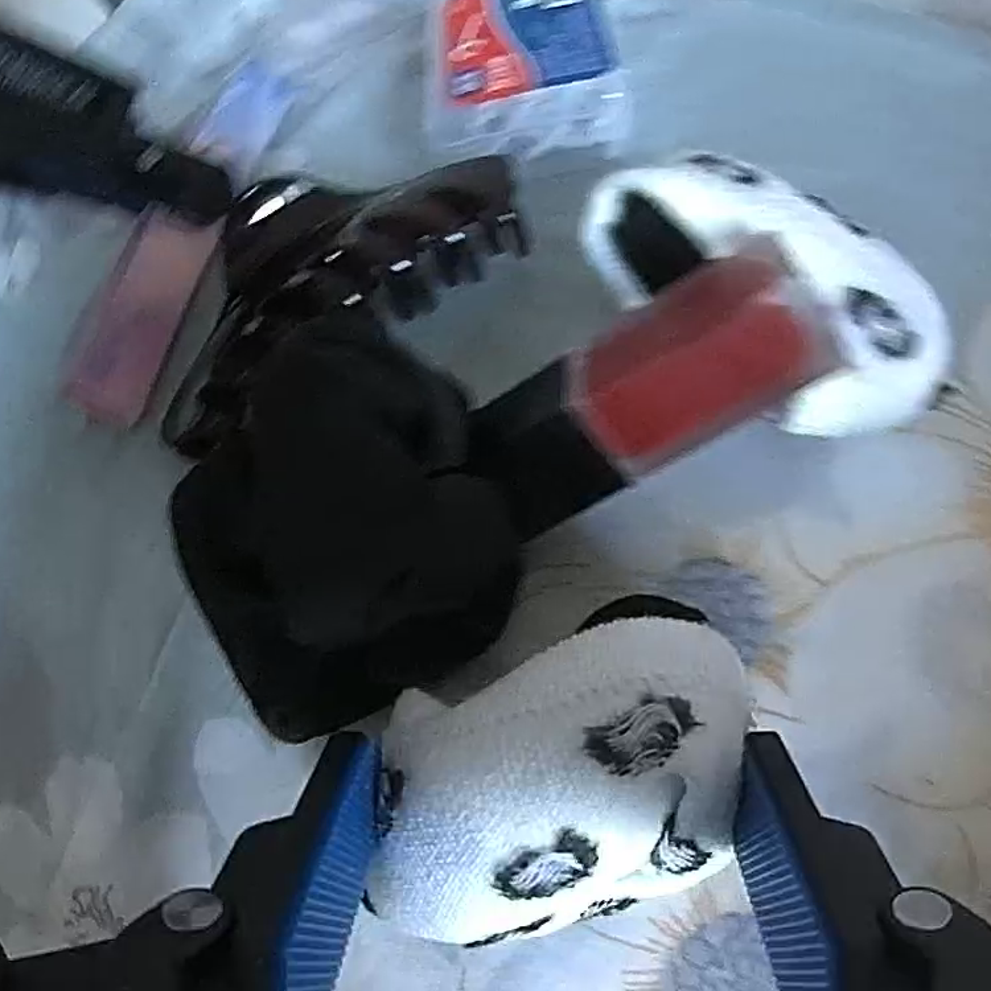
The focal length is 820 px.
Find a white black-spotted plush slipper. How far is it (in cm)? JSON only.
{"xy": [584, 789], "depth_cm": 10.3}
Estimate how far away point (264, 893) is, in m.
0.078
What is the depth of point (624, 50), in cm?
21.1
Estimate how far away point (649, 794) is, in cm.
10.4
